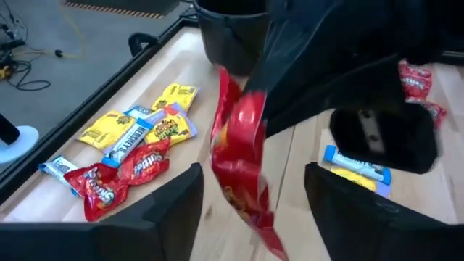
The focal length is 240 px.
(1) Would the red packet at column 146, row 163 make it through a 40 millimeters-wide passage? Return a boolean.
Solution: False
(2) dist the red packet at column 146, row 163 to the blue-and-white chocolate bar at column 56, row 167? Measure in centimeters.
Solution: About 13.3 centimeters.
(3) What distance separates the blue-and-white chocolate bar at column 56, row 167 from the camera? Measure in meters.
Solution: About 0.343 meters.
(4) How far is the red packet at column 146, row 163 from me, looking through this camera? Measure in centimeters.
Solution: About 34.2 centimeters.
